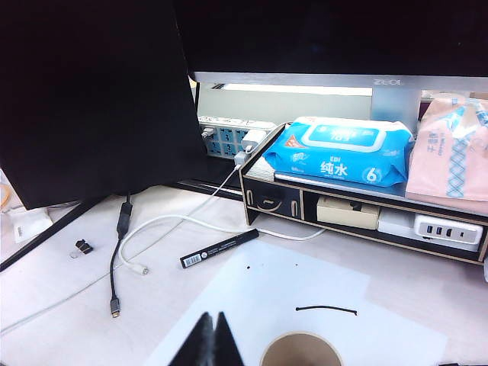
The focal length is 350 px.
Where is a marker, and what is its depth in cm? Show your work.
Position in the image: (194, 258)
Opposite edges: (182, 263), (258, 232)
Size in pixels = √((258 − 182)² + (263 − 232)²) = 82 px
Actual size ≈ 13.8 cm
Distance from the camera = focal length × actual size ÷ size in pixels = 350 × 13.8 ÷ 82 = 58.9 cm
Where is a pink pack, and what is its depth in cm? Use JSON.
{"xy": [447, 175], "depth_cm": 41.9}
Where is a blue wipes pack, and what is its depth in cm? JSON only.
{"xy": [353, 150], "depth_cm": 48.9}
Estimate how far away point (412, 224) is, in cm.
49.4
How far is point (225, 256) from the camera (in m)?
0.573
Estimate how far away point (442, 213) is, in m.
0.440
